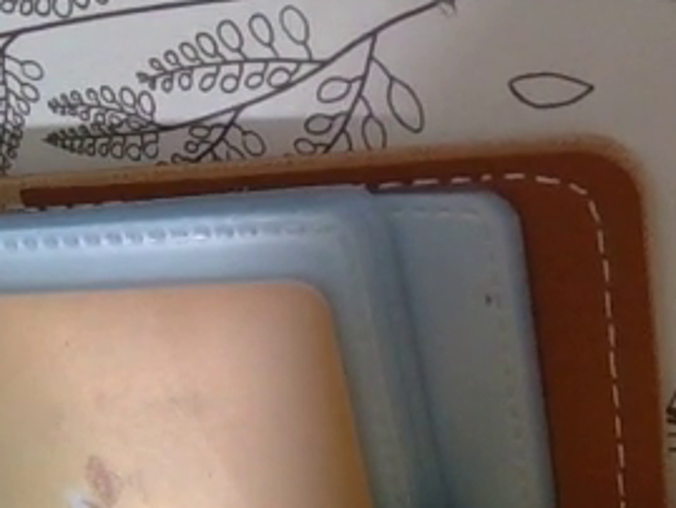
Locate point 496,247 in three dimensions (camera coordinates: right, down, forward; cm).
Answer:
(1.3, -0.1, 8.0)

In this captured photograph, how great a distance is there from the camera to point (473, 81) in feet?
0.263

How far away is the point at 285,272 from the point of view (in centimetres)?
8.5

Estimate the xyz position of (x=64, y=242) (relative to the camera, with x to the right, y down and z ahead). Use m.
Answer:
(-0.025, -0.001, 0.092)

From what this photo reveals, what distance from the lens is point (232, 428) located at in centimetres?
9.3

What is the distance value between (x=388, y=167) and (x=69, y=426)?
0.041 meters

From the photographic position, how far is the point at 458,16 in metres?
0.078

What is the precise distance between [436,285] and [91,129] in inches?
1.47

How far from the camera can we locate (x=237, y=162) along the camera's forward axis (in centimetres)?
9.2

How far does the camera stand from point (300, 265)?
8.5cm

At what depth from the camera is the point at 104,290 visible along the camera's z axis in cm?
9.2

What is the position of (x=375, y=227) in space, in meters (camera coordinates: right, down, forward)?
(0.003, -0.002, 0.083)

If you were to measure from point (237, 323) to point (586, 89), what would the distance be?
3.6cm

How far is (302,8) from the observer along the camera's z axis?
8.3 cm

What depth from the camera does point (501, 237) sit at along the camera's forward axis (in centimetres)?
8.0

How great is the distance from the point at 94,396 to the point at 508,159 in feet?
0.150
